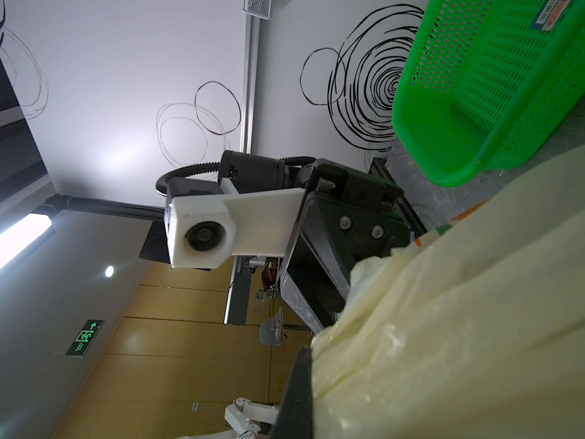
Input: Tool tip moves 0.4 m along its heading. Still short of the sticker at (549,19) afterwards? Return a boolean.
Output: False
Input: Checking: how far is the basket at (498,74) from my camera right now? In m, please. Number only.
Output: 0.35
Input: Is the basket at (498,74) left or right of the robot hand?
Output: right
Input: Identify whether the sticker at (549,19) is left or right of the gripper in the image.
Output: right
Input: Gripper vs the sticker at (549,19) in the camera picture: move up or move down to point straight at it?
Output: up
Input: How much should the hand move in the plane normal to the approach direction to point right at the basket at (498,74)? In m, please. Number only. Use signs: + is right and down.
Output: [0.26, -0.10]
